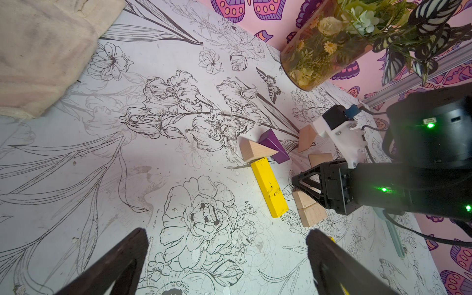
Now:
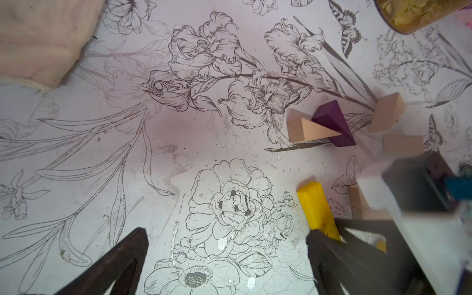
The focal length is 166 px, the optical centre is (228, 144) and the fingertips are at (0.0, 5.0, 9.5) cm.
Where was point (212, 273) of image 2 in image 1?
[188, 288]
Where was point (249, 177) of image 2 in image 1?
[214, 190]
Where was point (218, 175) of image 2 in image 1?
[189, 190]
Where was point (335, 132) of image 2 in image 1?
[275, 151]
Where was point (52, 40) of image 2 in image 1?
[40, 80]
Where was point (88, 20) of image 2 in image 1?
[76, 68]
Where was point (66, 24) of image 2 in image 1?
[56, 70]
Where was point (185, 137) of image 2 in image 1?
[158, 159]
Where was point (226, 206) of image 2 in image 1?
[197, 217]
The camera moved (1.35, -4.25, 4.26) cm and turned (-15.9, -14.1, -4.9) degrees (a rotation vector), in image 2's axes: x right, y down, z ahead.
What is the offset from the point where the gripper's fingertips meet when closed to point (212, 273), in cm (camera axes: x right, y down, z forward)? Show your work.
Match in image 1: (188, 288)
Lens distortion: small
With the camera's turn undone = (188, 288) rotated by (15.9, 14.1, 4.9) degrees = (225, 217)
Parallax in y = 217 - 273 = -56 px
Pixels from centre = 217 - 144 = 73 px
Depth = (focal length * move down - pixels from centre * move ahead) / parallax = (166 * (-4.25) - 73 * 4.26) / (-56) = (-705.5 - 310.98) / (-56) = -1016.48 / (-56) = 18.2 cm
Right of the camera ≈ -1.7 cm
Down from the camera ≈ 13.3 cm
From the fingertips = (right, down, depth) - fingertips = (-1.7, 13.3, 18.2) - (0.0, 5.0, 9.5) = (-1.7, 8.3, 8.7) cm
If I closed now, would that point be between the fingertips? no
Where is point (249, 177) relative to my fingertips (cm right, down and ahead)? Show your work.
Match in image 1: (214, 190)
Lens distortion: small
With the camera's turn undone = (214, 190) rotated by (15.9, 14.1, 4.9) degrees = (253, 143)
Parallax in y = 143 - 177 = -34 px
Pixels from centre = 143 - 144 = -1 px
Depth = (focal length * move down - pixels from centre * move ahead) / parallax = (166 * (-4.25) - (-1) * 4.26) / (-34) = (-705.5 - (-4.26)) / (-34) = -701.24 / (-34) = 20.6 cm
Right of the camera ≈ 2.6 cm
Down from the camera ≈ 3.8 cm
From the fingertips = (right, down, depth) - fingertips = (2.6, 3.8, 20.6) - (0.0, 5.0, 9.5) = (2.6, -1.2, 11.1) cm
If I closed now, would that point be between the fingertips? no
